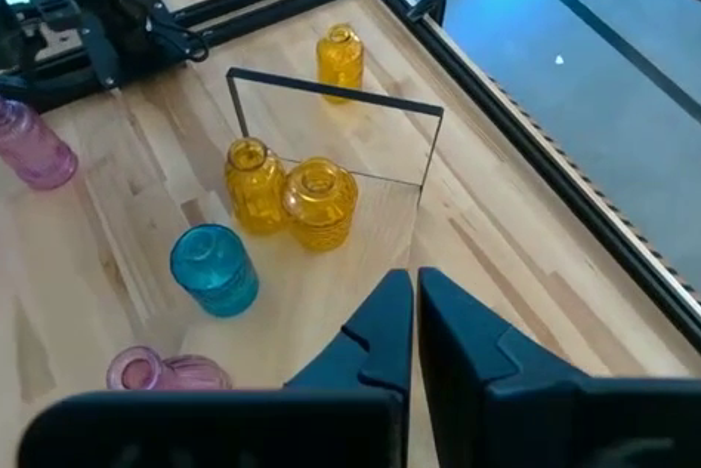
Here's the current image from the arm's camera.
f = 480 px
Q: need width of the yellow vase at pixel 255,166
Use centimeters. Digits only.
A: 5.0
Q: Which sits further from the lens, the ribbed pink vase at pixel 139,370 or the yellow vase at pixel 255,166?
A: yellow vase
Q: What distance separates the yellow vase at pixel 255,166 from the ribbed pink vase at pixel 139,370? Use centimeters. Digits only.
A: 19.2
